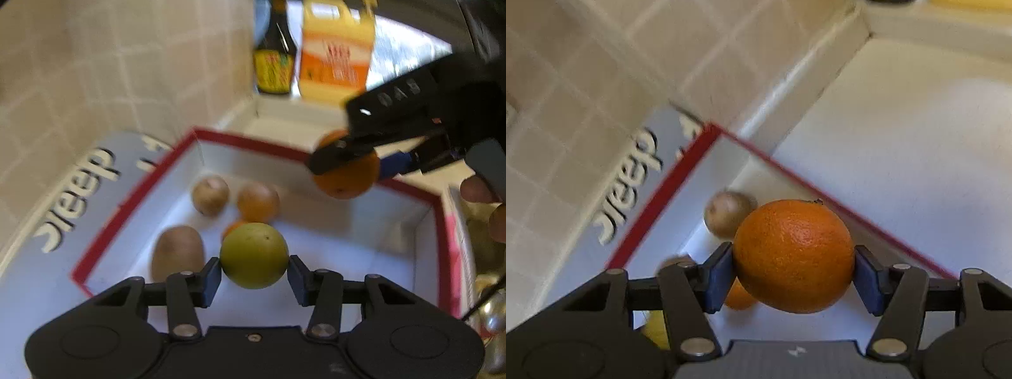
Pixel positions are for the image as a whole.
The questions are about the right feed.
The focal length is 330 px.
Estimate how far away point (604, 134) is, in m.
0.428
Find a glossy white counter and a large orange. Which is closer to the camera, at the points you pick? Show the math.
Glossy white counter: pixel (969, 147), depth ≈ 26.1 cm
Large orange: pixel (793, 255), depth ≈ 11.4 cm
Comparison: 11.4 < 26.1
Closer: large orange
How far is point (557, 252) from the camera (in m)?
0.426
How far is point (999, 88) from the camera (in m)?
0.274
